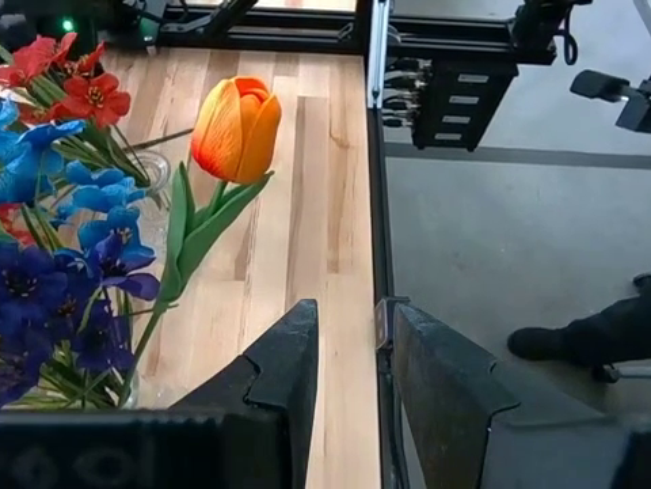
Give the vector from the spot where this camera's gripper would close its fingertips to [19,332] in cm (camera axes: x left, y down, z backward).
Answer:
(12.8, 1.4, -5.8)

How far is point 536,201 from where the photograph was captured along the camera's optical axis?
170.8 centimetres

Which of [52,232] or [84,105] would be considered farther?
[84,105]

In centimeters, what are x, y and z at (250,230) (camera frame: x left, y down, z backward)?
(8.7, -1.6, -51.0)

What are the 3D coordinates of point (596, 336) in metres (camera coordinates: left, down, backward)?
(-0.708, 0.240, -1.144)

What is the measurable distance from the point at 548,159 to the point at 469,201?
0.436m

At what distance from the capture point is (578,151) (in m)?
1.851

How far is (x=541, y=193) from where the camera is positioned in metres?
1.729

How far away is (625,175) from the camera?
5.918ft

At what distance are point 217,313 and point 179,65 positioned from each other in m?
0.387

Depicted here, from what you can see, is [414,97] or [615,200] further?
[615,200]

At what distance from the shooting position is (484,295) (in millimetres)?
1496

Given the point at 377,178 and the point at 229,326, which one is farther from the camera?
the point at 377,178

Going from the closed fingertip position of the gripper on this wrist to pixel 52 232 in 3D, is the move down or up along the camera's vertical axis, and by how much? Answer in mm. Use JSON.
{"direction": "up", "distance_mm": 26}

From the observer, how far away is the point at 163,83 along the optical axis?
615mm

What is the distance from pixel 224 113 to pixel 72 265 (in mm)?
96

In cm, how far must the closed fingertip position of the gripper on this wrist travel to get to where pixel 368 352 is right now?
35.2

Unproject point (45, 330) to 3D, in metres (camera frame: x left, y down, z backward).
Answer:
(0.117, 0.036, -0.181)

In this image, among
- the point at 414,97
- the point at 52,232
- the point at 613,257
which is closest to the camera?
the point at 52,232

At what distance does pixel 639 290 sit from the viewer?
5.028 feet

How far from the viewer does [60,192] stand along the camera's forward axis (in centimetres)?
23.1

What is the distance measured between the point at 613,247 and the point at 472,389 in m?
1.878

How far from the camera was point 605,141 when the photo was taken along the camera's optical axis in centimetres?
188.9

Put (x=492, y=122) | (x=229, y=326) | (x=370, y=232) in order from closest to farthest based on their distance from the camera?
(x=229, y=326)
(x=370, y=232)
(x=492, y=122)

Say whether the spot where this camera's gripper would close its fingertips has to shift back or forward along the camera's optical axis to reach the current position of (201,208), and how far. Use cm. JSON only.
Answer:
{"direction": "forward", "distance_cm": 10.9}

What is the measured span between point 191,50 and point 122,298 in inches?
21.21

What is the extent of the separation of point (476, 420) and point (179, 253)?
18.1cm
